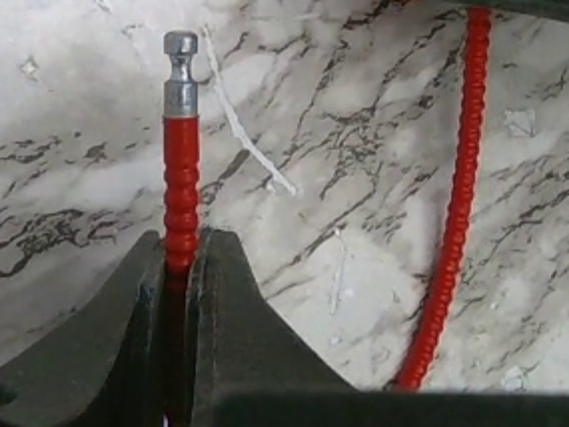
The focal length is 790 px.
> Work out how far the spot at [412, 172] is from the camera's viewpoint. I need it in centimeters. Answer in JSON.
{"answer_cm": 19.8}
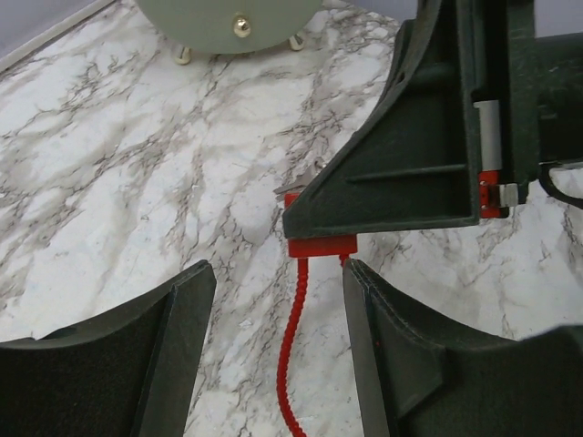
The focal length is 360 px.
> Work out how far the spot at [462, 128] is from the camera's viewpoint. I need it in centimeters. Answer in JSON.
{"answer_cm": 13.8}
